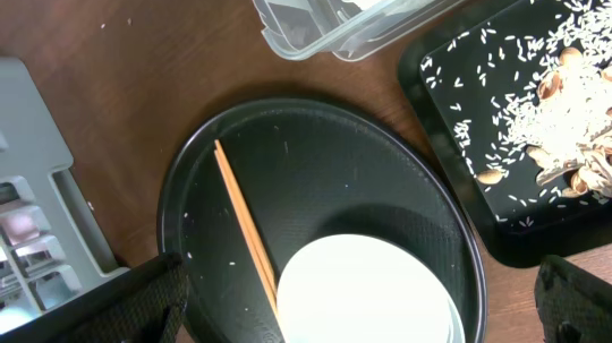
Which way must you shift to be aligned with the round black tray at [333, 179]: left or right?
Left

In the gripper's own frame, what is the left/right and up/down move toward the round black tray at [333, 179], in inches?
Left: 1.0 inches / down: 4.3 inches

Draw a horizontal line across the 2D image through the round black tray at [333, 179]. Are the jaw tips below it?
Yes

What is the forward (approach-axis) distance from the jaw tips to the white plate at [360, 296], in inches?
7.5 inches

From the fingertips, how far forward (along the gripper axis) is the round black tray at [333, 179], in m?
0.231 metres

